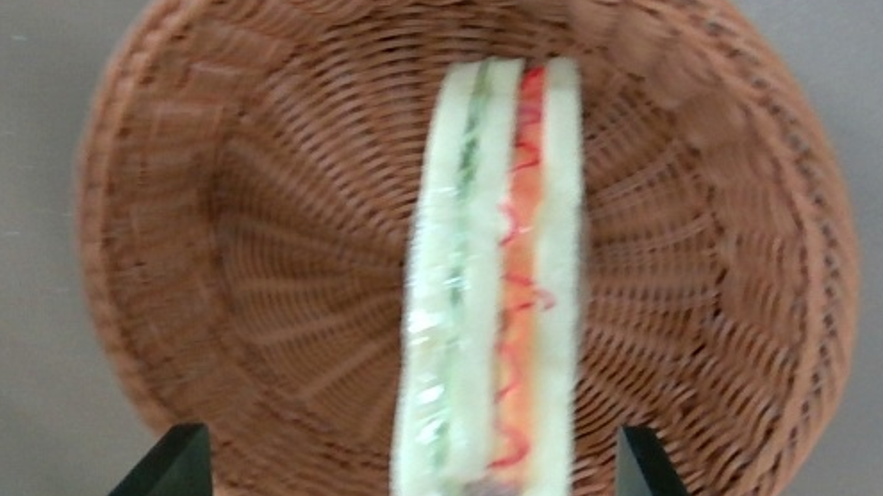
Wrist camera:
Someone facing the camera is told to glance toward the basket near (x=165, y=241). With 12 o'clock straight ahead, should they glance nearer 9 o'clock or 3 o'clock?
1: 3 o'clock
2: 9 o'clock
1
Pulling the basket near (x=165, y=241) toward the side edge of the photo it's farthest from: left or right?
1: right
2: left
1
